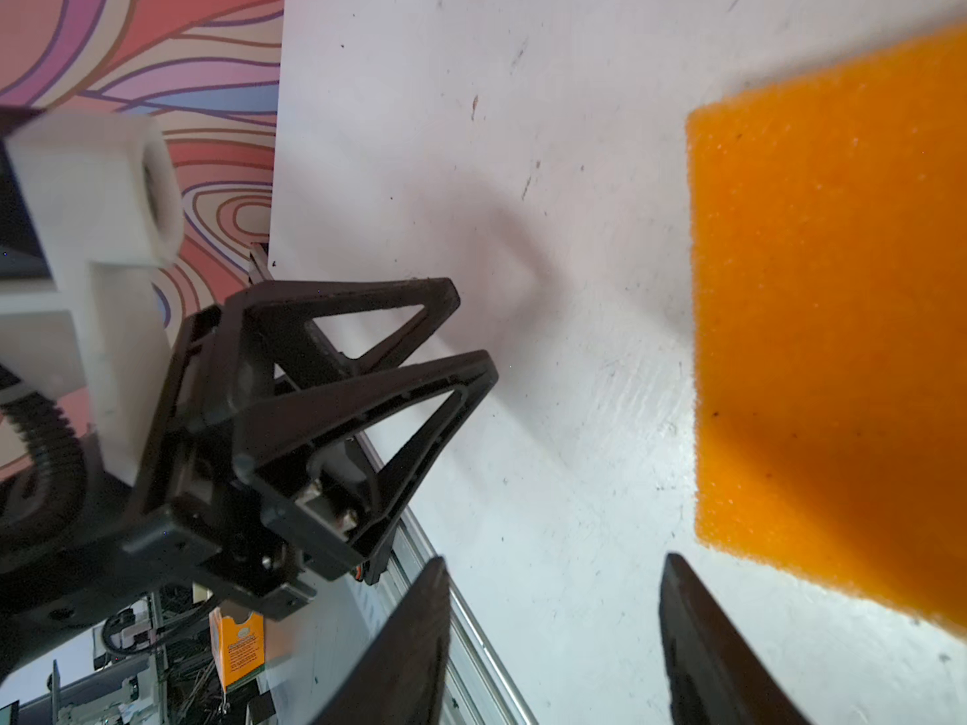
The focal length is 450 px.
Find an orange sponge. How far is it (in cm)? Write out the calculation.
Location: (871, 172)
Edges: (859, 594), (872, 55)
Size in the image = sqrt((872 - 859)^2 + (594 - 55)^2) = 539 px
Physical size: about 13.0 cm
Distance from the camera = focal length * physical size / size in the image = 450 * 13.0 / 539 = 10.9 cm
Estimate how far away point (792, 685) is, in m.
0.133
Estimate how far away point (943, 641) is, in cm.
10.8
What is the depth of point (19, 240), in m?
0.097
